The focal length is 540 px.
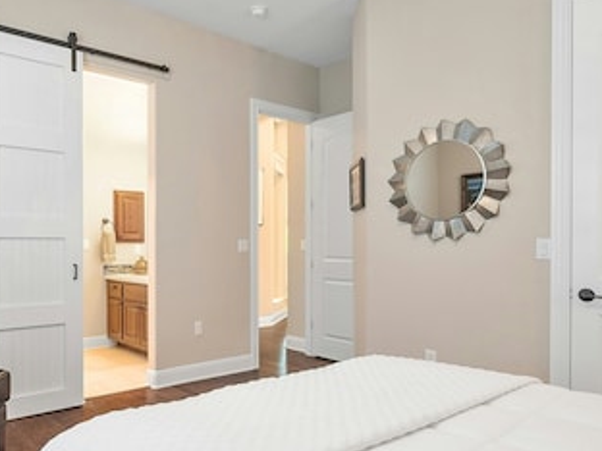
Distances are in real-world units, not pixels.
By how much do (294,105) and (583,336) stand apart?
3111 mm

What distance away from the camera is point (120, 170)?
585cm

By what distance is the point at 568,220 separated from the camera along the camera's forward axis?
119 inches

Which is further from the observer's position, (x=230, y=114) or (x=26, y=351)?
(x=230, y=114)

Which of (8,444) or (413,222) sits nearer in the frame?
(8,444)

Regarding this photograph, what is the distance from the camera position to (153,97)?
13.1ft

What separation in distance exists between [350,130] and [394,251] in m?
1.78

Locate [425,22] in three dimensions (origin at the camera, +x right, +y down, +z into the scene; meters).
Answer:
(0.71, -1.23, 3.58)

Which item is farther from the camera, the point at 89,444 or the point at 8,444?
the point at 8,444

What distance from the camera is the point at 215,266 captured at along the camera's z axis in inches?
174

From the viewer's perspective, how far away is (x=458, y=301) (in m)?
3.36

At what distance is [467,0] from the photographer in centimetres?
341

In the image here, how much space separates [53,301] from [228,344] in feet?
5.43

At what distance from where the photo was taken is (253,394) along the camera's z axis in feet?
5.03

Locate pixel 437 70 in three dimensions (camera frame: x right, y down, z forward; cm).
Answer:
(76, -92, 352)

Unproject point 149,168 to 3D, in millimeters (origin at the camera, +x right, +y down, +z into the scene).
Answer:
(-1164, -434, 4003)

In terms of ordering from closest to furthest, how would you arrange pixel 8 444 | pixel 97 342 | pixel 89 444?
pixel 89 444 → pixel 8 444 → pixel 97 342

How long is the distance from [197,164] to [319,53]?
62.9 inches

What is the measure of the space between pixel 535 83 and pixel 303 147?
2703 millimetres

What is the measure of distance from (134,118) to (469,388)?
4899 millimetres

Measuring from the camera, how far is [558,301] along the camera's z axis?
3024mm

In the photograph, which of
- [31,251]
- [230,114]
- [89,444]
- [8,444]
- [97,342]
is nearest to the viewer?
[89,444]

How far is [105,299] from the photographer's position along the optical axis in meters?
5.57
